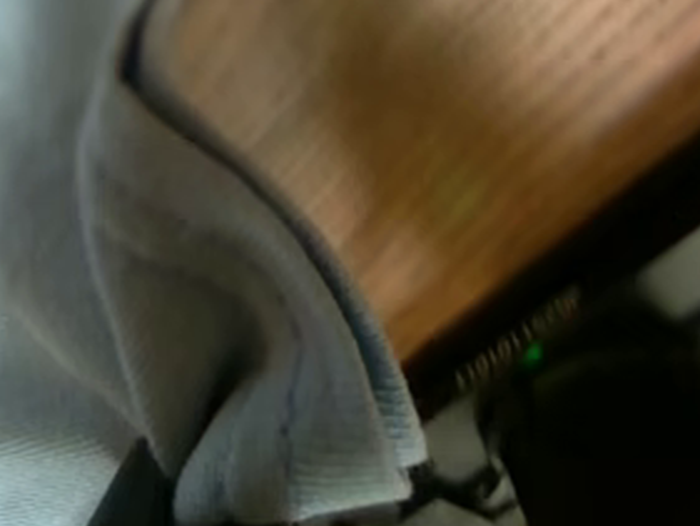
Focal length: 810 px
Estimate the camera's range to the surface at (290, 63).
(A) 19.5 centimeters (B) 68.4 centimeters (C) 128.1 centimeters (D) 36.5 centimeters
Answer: A
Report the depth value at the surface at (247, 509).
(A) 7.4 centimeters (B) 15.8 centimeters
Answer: A
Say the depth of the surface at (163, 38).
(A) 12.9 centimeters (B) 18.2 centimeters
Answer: B
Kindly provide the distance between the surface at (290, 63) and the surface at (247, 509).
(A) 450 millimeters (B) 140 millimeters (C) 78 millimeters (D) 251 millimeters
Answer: B
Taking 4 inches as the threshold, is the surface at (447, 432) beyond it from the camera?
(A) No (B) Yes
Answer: B
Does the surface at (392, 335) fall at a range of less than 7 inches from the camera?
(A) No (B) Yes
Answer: A
